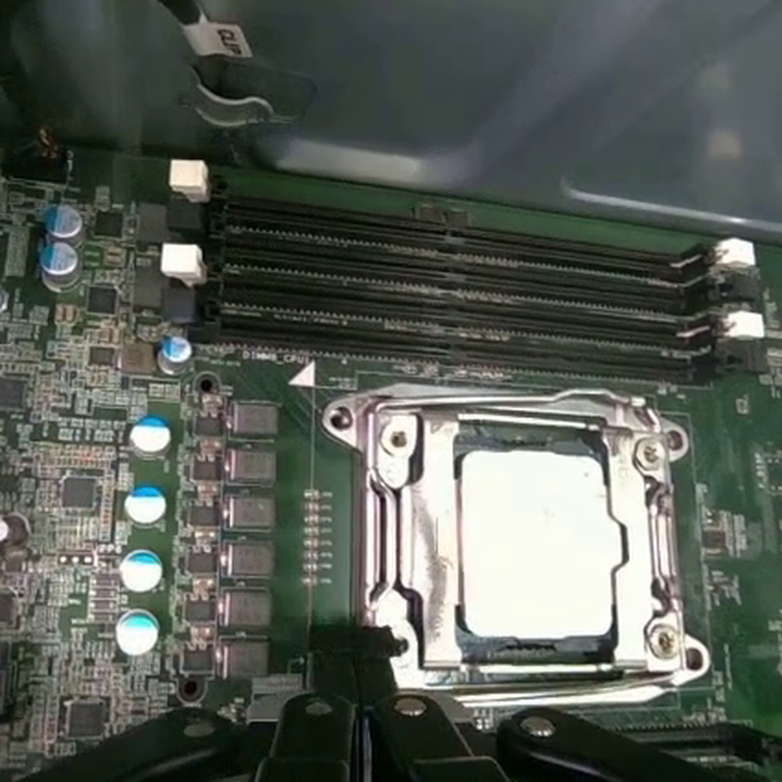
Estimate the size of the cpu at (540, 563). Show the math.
Real span: about 4.4 cm
Opposite edges: (540, 451), (540, 639)
Apparent span = 639 - 451 = 188 px
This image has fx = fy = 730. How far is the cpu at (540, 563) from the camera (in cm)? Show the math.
Depth = focal length * real span / apparent span = 730 * 4.4 / 188 = 17.1 cm
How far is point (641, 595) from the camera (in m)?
0.180
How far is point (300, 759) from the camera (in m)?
0.094
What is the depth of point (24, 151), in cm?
16.9
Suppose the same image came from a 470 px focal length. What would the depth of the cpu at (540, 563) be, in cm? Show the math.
Depth = focal length * real span / apparent span = 470 * 4.4 / 188 = 11.0 cm
